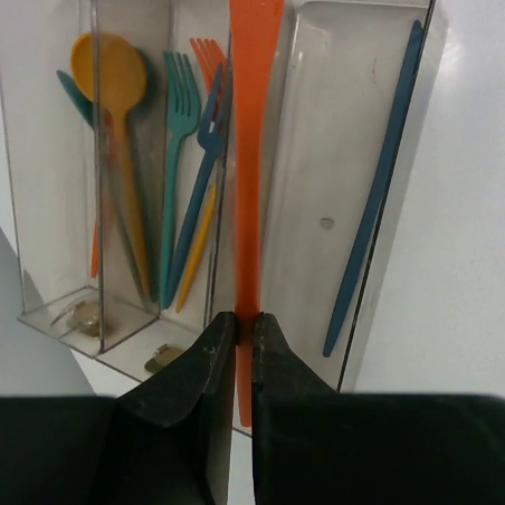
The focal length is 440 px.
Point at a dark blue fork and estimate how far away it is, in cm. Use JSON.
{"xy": [210, 133], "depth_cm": 25.6}
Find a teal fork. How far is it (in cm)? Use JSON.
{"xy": [183, 95], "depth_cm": 26.4}
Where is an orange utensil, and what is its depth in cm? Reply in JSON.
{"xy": [255, 19], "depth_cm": 10.3}
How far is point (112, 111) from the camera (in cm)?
23.9
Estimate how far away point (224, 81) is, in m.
0.242
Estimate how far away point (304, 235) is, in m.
0.260
